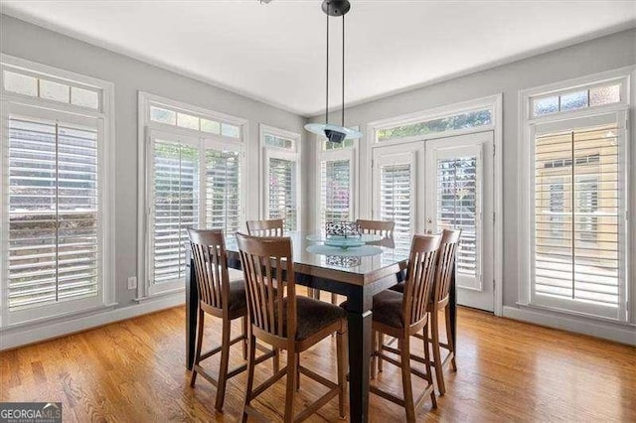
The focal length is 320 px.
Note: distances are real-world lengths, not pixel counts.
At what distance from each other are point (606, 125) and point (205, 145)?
4.01 metres

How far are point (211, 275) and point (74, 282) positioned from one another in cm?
180

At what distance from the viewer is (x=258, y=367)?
237 cm

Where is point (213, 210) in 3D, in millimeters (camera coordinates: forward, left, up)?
(3955, 1281, 18)

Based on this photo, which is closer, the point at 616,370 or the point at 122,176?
the point at 616,370

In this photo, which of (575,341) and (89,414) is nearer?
(89,414)

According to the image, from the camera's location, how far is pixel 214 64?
345cm

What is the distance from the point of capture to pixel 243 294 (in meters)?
2.11

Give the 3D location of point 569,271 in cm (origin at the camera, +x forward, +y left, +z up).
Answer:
(298, -232, -55)

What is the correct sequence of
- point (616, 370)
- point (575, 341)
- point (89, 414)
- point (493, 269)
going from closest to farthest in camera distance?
point (89, 414) → point (616, 370) → point (575, 341) → point (493, 269)

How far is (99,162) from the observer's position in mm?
3078

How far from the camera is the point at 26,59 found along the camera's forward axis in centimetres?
266

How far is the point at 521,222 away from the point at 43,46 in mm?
4686

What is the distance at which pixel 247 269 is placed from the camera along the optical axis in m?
1.71

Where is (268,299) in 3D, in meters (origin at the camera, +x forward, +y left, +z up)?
(1.62, 0.25, -0.44)

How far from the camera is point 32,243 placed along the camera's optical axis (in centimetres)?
268

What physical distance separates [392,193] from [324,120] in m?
1.70

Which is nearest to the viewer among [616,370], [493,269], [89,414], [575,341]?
[89,414]

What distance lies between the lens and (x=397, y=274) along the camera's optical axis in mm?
1785

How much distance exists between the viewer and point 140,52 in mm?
3197

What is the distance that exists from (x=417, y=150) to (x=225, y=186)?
2459 millimetres

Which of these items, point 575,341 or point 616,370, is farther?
point 575,341

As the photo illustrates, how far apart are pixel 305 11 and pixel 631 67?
2.76m
